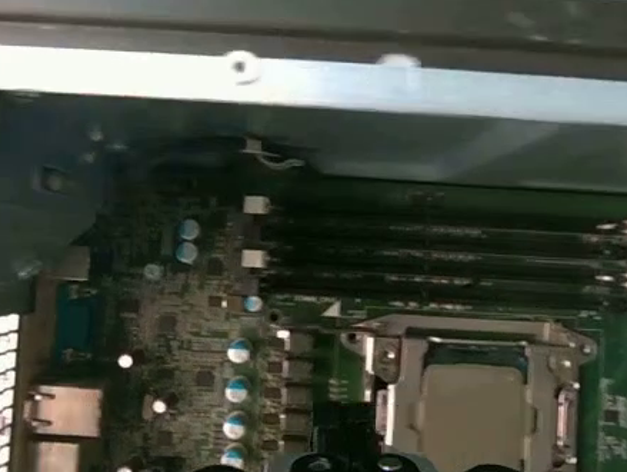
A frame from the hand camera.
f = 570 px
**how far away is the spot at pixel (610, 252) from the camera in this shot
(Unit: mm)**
226 millimetres

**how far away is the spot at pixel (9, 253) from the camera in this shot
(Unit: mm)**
144 millimetres

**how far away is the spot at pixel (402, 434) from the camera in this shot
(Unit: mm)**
220 millimetres

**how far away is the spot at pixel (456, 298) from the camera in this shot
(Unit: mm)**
230 millimetres

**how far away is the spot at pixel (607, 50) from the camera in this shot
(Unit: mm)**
81 millimetres

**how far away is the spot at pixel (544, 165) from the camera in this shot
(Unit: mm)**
180 millimetres

